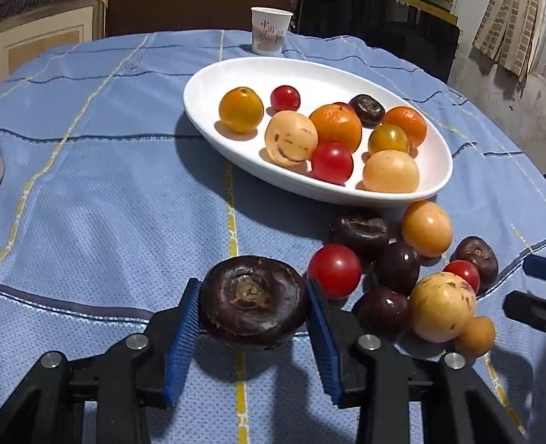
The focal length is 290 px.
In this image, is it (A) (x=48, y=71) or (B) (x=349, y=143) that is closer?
(B) (x=349, y=143)

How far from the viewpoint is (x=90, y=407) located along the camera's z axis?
3.69 inches

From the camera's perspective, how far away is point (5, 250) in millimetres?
130

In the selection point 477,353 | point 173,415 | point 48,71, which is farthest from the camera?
point 48,71

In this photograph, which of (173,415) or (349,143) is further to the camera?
(349,143)

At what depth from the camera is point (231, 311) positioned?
0.10 meters

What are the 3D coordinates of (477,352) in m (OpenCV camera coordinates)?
(0.119, 0.075, 0.127)

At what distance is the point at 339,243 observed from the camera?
6.66 inches

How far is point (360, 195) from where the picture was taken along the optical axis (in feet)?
0.54

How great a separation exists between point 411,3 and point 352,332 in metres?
1.71

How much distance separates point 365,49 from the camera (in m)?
0.60

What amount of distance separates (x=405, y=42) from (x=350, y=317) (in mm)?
1626

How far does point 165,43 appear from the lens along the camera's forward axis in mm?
448

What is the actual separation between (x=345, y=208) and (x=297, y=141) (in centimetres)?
5.5

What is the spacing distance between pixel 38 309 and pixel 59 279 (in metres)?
0.02

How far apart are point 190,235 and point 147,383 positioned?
11.5 centimetres

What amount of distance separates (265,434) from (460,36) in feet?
6.55

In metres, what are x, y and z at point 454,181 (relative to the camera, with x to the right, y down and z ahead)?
(0.196, -0.042, 0.272)

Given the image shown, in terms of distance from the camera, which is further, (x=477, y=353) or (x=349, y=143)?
(x=349, y=143)

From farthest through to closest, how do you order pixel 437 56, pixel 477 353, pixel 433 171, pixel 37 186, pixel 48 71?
pixel 437 56 > pixel 48 71 > pixel 433 171 > pixel 37 186 > pixel 477 353

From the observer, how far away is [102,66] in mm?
350

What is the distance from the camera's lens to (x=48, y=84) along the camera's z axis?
0.942 ft

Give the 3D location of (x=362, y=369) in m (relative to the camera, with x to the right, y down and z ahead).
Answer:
(0.026, 0.041, 0.073)
